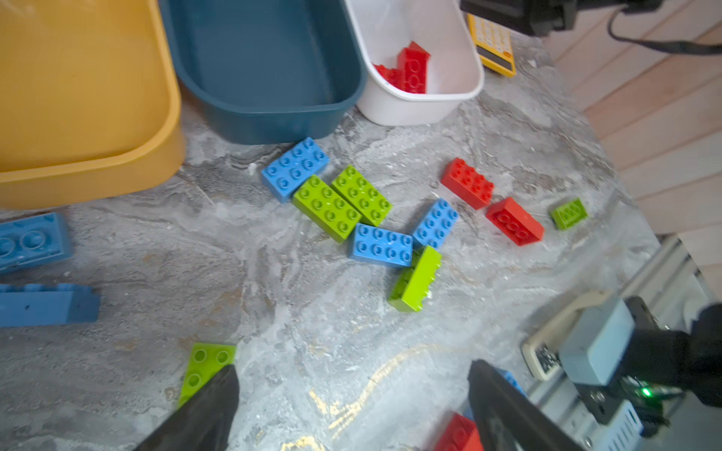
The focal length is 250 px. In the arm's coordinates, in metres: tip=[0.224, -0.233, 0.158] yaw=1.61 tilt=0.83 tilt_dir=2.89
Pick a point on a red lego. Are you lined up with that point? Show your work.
Red lego: pixel (462, 180)
Spot straight below the gripper: (302, 346)
Gap right in the image ≈ 0.187 m
Gap up in the image ≈ 0.176 m
Image right, in the arm's axes = (cos(yaw), sin(yaw)) = (cos(1.61), sin(1.61)) = (-0.039, 0.999)
Image up, in the arm's axes = (-sin(yaw), cos(yaw)) = (-0.999, -0.039)
Move = gap right × image right + gap up × image up = 0.187 × (-0.039, 0.999) + 0.176 × (-0.999, -0.039) = (-0.183, 0.180) m
Goal = tip + move = (0.224, -0.233) + (-0.183, 0.180) = (0.041, -0.053) m
Length of the move = √((-0.183)² + 0.180²) = 0.257 m
Lined up (within 0.02 m)? 0.257 ≥ 0.02, so no
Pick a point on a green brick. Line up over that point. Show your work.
Green brick: pixel (317, 199)
Spot straight below the gripper: (302, 346)
Gap right in the image ≈ 0.004 m
Gap up in the image ≈ 0.126 m
Image right, in the arm's axes = (cos(yaw), sin(yaw)) = (cos(1.61), sin(1.61)) = (-0.039, 0.999)
Image up, in the arm's axes = (-sin(yaw), cos(yaw)) = (-0.999, -0.039)
Move = gap right × image right + gap up × image up = 0.004 × (-0.039, 0.999) + 0.126 × (-0.999, -0.039) = (-0.126, -0.001) m
Goal = tip + move = (0.224, -0.233) + (-0.126, -0.001) = (0.098, -0.234) m
Length of the move = √((-0.126)² + (-0.001)²) = 0.126 m
Lined up already (within 0.02 m)? 0.126 ≥ 0.02, so no
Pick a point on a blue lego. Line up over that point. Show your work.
Blue lego: pixel (304, 160)
Spot straight below the gripper: (302, 346)
Gap right in the image ≈ -0.011 m
Gap up in the image ≈ 0.163 m
Image right, in the arm's axes = (cos(yaw), sin(yaw)) = (cos(1.61), sin(1.61)) = (-0.039, 0.999)
Image up, in the arm's axes = (-sin(yaw), cos(yaw)) = (-0.999, -0.039)
Move = gap right × image right + gap up × image up = -0.011 × (-0.039, 0.999) + 0.163 × (-0.999, -0.039) = (-0.162, -0.017) m
Goal = tip + move = (0.224, -0.233) + (-0.162, -0.017) = (0.062, -0.250) m
Length of the move = √((-0.162)² + (-0.017)²) = 0.163 m
Lined up already (within 0.02 m)? 0.163 ≥ 0.02, so no
